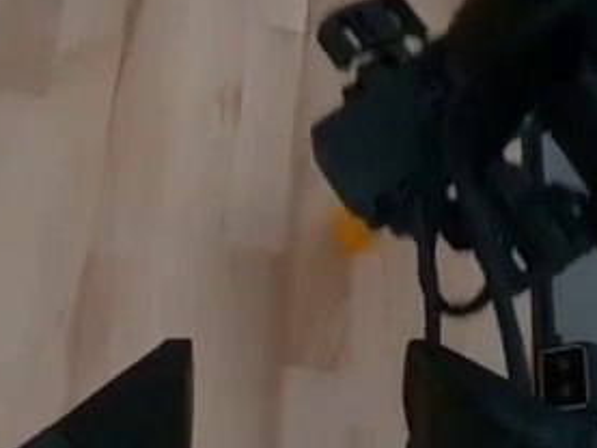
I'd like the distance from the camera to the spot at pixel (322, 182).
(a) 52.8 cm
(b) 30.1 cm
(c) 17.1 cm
(a) 52.8 cm
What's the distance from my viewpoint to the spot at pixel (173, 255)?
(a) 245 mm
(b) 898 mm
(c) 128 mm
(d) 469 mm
(d) 469 mm
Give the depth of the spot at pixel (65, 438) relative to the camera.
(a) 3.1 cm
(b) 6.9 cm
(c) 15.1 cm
(b) 6.9 cm
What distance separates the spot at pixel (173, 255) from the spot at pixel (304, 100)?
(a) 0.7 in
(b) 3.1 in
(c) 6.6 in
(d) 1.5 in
(c) 6.6 in
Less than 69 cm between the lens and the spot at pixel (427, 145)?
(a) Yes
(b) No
(a) Yes
